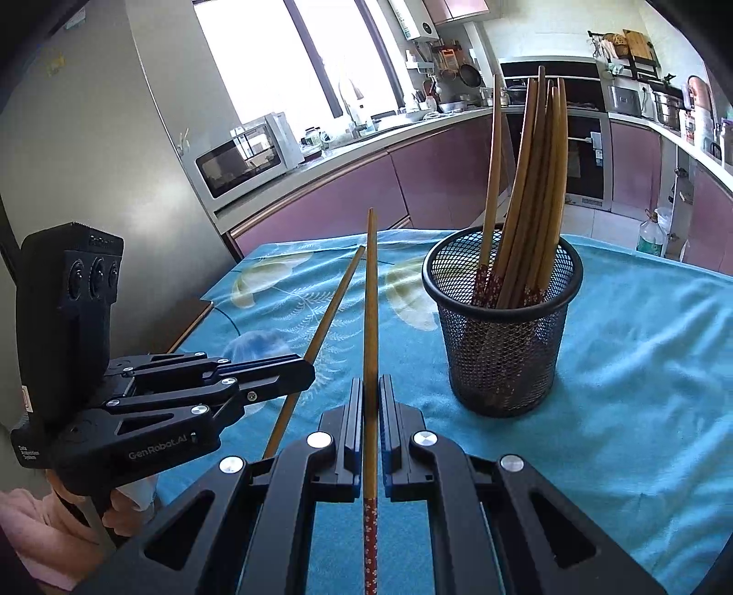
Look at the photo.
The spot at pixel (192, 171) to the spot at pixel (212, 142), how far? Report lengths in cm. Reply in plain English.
About 12.3 centimeters, straight-line.
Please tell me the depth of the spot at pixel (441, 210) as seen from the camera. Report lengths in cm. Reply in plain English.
I'd estimate 138.9 centimeters.
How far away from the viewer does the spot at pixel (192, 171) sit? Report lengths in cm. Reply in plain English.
The depth is 70.9 centimeters.
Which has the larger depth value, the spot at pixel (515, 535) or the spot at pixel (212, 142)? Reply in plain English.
Farther: the spot at pixel (212, 142)
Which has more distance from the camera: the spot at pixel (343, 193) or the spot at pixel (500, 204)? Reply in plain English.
The farther one is the spot at pixel (500, 204).
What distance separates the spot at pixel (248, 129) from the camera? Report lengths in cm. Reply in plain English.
Around 75.0 centimeters.
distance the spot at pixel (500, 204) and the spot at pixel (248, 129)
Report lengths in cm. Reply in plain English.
191.2 centimeters or so.
